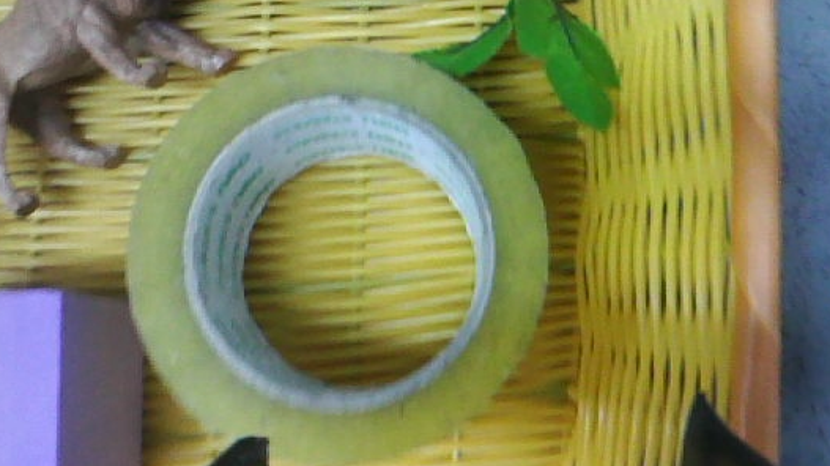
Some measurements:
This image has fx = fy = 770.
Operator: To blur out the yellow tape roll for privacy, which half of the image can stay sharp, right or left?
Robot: Right.
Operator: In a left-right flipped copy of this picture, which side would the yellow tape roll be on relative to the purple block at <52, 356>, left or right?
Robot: Left.
